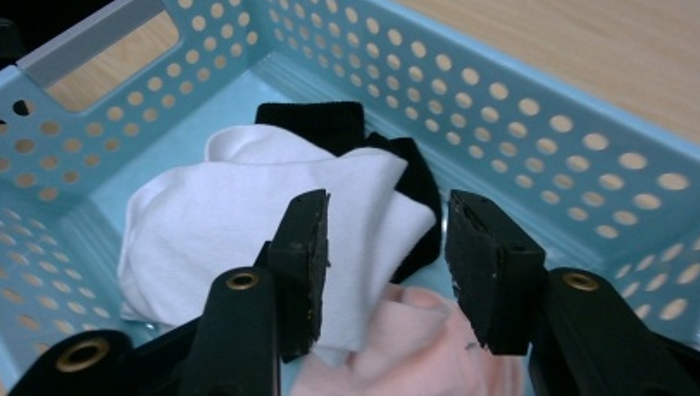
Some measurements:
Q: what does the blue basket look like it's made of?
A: plastic
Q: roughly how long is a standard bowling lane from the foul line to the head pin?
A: it's about 60 feet, or roughly 18 metres.
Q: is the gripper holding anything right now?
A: no, the jaws are open and nothing is gripped between them.
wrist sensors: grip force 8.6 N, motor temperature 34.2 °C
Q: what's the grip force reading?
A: 8.6 N
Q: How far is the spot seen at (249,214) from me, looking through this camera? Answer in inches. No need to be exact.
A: 7 inches.
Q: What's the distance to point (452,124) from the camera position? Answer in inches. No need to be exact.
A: 8 inches.
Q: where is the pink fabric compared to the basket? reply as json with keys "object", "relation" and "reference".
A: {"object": "pink fabric", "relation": "in", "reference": "blue basket"}
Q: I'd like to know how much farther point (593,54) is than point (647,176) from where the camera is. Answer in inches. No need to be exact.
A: 5 inches.
